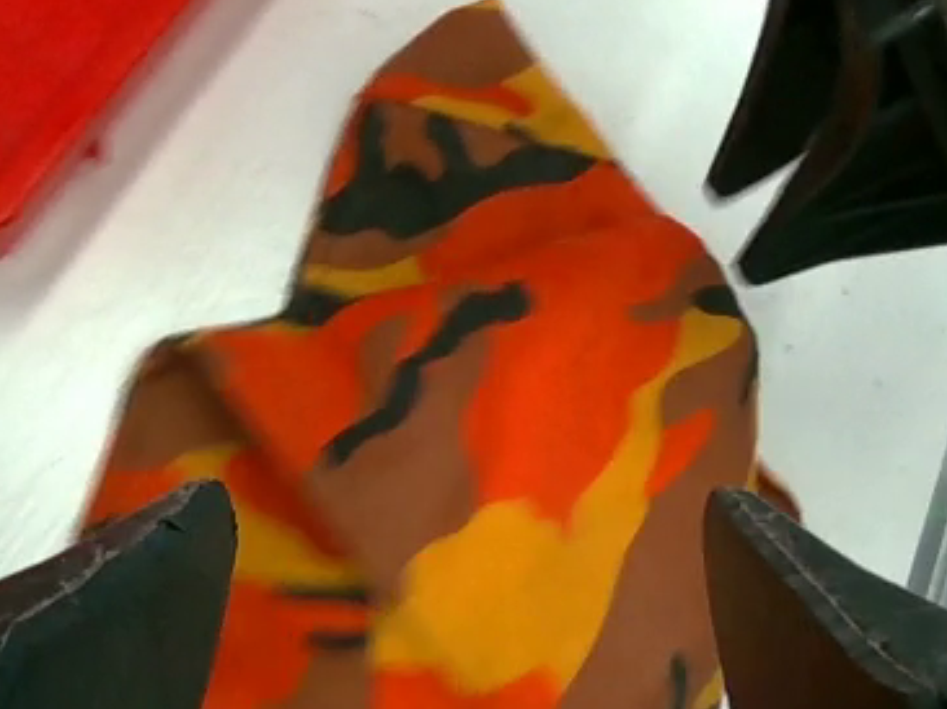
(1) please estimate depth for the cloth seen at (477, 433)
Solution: 39.6 cm.
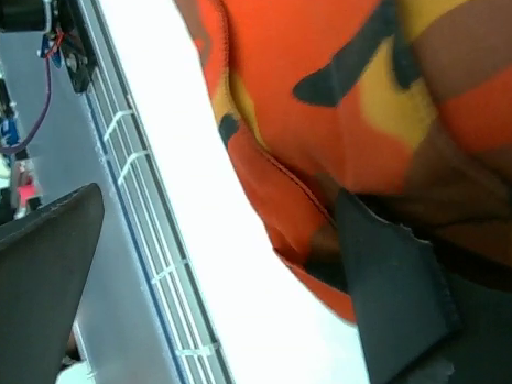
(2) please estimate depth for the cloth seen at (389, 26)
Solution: 10.8 cm.
